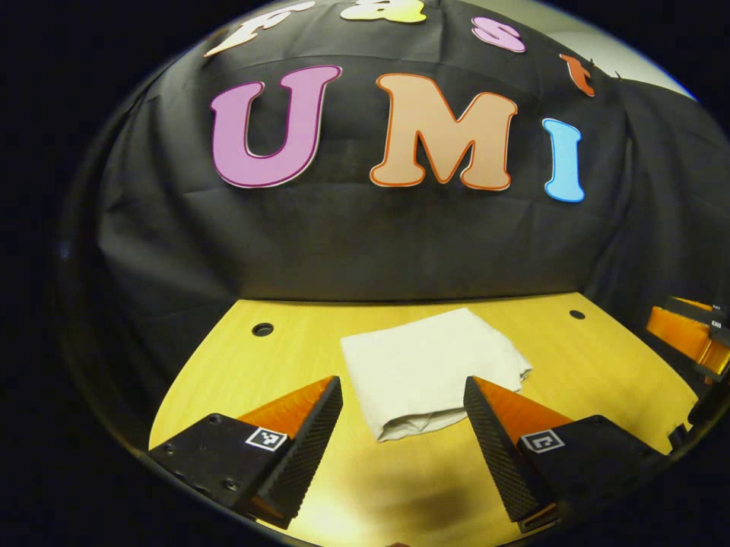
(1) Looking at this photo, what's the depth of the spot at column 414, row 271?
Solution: about 53 cm
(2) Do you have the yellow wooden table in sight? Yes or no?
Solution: yes
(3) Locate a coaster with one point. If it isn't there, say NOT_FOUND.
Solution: NOT_FOUND
